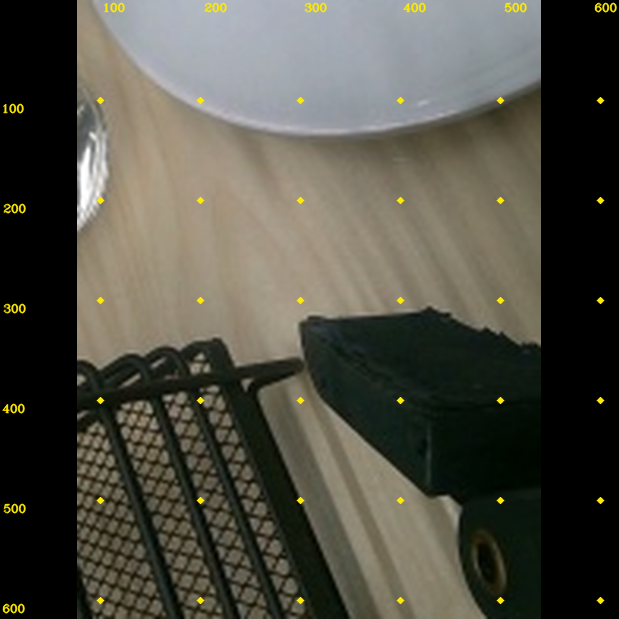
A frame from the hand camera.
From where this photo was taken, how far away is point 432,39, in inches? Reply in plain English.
Judging by eye, point 432,39 is 5.5 in from the camera.
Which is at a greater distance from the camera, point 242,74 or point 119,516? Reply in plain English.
Checking point 242,74 against point 119,516, the farther from the camera turns out to be point 119,516.
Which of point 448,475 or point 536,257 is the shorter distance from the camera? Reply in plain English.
Looking at point 448,475 and point 536,257, what sits nearer the lens is point 448,475.
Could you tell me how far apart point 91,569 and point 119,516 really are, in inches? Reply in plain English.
A straight line from point 91,569 to point 119,516 would be 0.7 in long.
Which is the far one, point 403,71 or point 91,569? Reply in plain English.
Of point 403,71 and point 91,569, the camera is farther from point 91,569.
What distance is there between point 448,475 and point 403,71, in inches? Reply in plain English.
In the real scene, point 448,475 and point 403,71 are separated by 3.8 in, point to point.
